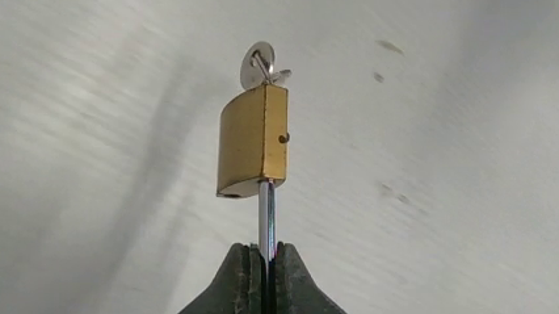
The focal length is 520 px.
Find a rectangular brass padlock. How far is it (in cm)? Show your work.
Pixel: (252, 121)
Edges: (250, 196), (256, 87)
Apparent size = √((256 - 250)² + (196 - 87)²) = 109 px
Physical size ≈ 2.9 cm
Depth = focal length × physical size / apparent size = 520 × 2.9 / 109 = 13.8 cm
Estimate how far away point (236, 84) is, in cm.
20.4
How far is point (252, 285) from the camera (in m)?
0.11
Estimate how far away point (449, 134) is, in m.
0.27
